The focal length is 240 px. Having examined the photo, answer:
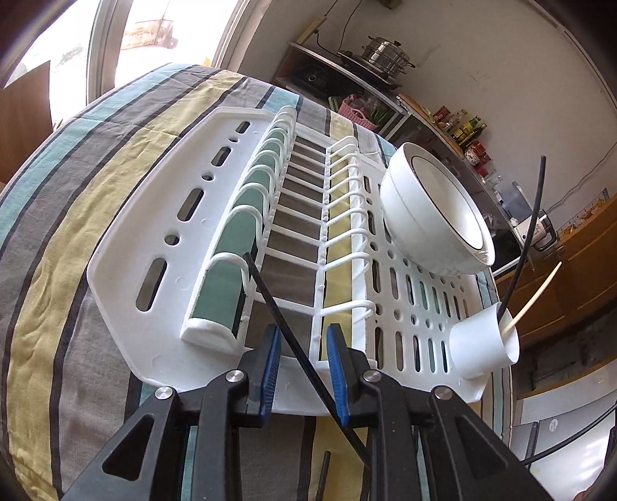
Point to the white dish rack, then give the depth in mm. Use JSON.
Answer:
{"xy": [162, 308], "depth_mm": 107}

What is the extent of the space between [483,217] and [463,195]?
4.391ft

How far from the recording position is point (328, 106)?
107.4 centimetres

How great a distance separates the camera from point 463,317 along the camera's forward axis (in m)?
0.24

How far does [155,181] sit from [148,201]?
18 millimetres

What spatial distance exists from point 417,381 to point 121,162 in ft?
1.01

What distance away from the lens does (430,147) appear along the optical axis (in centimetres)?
116.3

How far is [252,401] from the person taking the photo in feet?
0.23

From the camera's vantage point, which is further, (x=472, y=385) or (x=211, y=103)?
(x=211, y=103)

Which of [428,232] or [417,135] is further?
[417,135]

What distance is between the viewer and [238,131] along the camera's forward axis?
0.20 metres

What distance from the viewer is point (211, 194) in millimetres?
155

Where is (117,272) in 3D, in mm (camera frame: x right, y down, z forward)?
(-102, 2, 99)

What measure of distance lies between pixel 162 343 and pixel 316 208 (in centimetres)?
16.0

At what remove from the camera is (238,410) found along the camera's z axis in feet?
0.22

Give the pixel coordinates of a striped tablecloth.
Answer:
[77,200]

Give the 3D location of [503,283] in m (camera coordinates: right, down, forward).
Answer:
(1.278, 0.085, 1.141)

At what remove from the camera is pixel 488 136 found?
97.1 cm

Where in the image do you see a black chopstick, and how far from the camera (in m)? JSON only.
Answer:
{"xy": [275, 309], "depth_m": 0.125}

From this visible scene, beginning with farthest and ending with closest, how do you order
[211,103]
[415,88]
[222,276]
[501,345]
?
1. [415,88]
2. [211,103]
3. [501,345]
4. [222,276]
